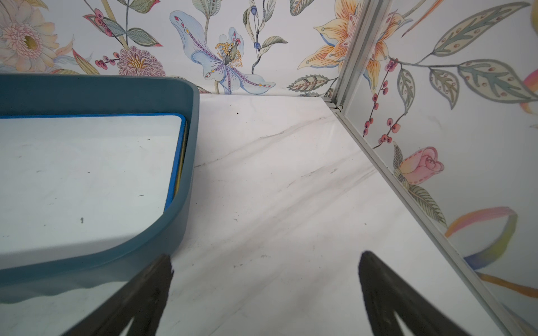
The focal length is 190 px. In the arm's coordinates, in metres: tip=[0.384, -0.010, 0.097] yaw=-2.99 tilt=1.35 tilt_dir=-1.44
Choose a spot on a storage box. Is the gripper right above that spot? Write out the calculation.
Storage box: at (190, 145)
Spot straight below the gripper: (254, 320)
Gap right in the picture ≈ -0.070 m
Gap up in the picture ≈ 0.107 m
Picture right, in the arm's axes = (cos(yaw), sin(yaw)) = (cos(-2.99), sin(-2.99)) = (-0.989, -0.151)
Picture up, in the arm's axes = (-sin(yaw), cos(yaw)) = (0.151, -0.989)
Move = gap right × picture right + gap up × picture up = -0.070 × (-0.989, -0.151) + 0.107 × (0.151, -0.989) = (0.085, -0.095) m
Target = tip + move = (0.384, -0.010) + (0.085, -0.095) = (0.469, -0.105) m
Distance to move = √(0.085² + (-0.095)²) = 0.127 m
Lined up (within 0.02 m)? 0.127 ≥ 0.02, so no
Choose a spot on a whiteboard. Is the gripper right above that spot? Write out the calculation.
Whiteboard: at (87, 174)
Spot straight below the gripper: (254, 320)
Gap right in the picture ≈ -0.189 m
Gap up in the picture ≈ 0.107 m
Picture right, in the arm's axes = (cos(yaw), sin(yaw)) = (cos(-2.99), sin(-2.99)) = (-0.989, -0.151)
Picture up, in the arm's axes = (-sin(yaw), cos(yaw)) = (0.151, -0.989)
Move = gap right × picture right + gap up × picture up = -0.189 × (-0.989, -0.151) + 0.107 × (0.151, -0.989) = (0.203, -0.077) m
Target = tip + move = (0.384, -0.010) + (0.203, -0.077) = (0.587, -0.087) m
Distance to move = √(0.203² + (-0.077)²) = 0.217 m
Lined up (within 0.02 m)? 0.217 ≥ 0.02, so no
